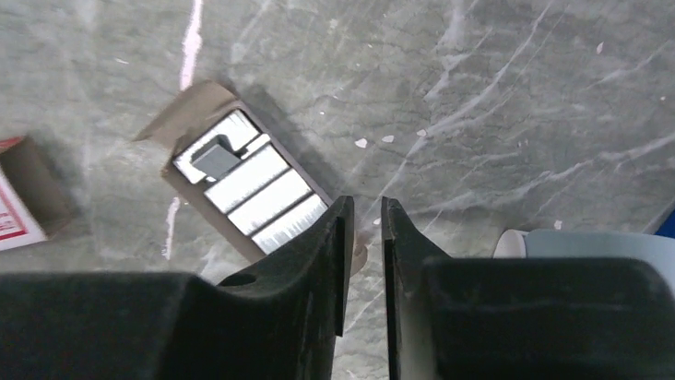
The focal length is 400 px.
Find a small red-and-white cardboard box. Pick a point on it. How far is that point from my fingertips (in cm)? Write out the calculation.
Where the fingertips would meet: pixel (367, 207), depth ≈ 14.9 cm
Small red-and-white cardboard box: pixel (26, 207), depth ≈ 15.0 cm
Ahead = object depth - fingertip depth = 15.0 - 14.9 = 0.1 cm
Right of the fingertips ≈ -12.9 cm
Down from the fingertips ≈ 0.0 cm
Total distance = sqrt(ahead^2 + right^2 + down^2) = sqrt(0.1^2 + (-12.9)^2 + 0.0^2) = 12.9 cm
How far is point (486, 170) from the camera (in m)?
0.166
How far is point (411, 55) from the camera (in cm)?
15.0
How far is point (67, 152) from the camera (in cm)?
15.8
